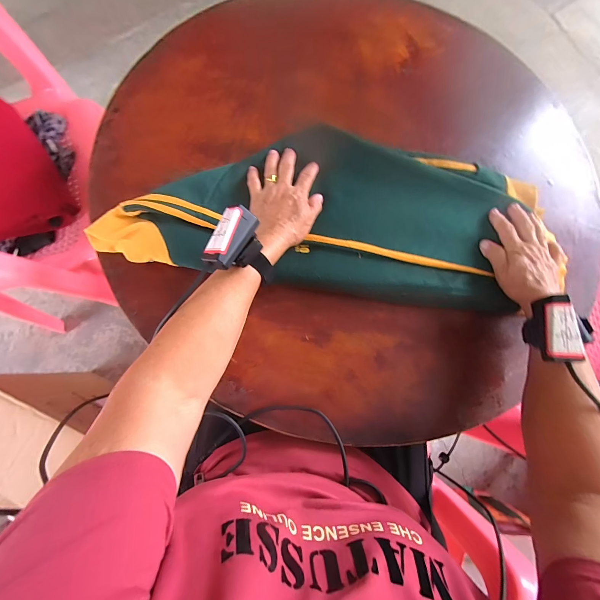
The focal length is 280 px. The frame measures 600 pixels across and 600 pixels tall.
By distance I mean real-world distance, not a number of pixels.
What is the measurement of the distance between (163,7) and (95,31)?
283mm

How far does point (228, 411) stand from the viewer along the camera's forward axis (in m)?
0.35

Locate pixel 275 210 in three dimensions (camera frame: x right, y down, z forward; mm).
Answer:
(-32, -118, 368)

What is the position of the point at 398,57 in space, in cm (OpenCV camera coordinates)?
(17.8, -43.7, 50.5)

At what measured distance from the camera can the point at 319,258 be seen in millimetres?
390

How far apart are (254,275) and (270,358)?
0.12 metres

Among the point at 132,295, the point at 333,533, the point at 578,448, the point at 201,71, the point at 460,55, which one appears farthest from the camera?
the point at 460,55

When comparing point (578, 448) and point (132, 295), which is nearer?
point (578, 448)

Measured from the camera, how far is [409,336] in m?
0.39

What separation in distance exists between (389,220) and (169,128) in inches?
14.54

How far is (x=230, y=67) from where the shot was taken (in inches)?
18.55

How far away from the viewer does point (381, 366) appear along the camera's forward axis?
1.240 feet

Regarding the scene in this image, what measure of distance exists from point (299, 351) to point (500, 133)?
509 millimetres

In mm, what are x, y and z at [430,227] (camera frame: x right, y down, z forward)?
(191, -106, 411)

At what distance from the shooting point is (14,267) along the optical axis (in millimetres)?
400

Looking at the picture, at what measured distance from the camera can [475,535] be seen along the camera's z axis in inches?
14.79

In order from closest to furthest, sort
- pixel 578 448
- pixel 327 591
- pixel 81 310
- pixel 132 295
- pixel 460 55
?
pixel 327 591 → pixel 578 448 → pixel 132 295 → pixel 460 55 → pixel 81 310

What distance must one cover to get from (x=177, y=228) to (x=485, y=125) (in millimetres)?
538

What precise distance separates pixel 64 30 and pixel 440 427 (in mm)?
1758

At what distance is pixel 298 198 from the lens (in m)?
0.37

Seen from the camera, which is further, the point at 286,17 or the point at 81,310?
the point at 81,310

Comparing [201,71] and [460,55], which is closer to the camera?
[201,71]

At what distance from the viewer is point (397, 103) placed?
1.616 feet
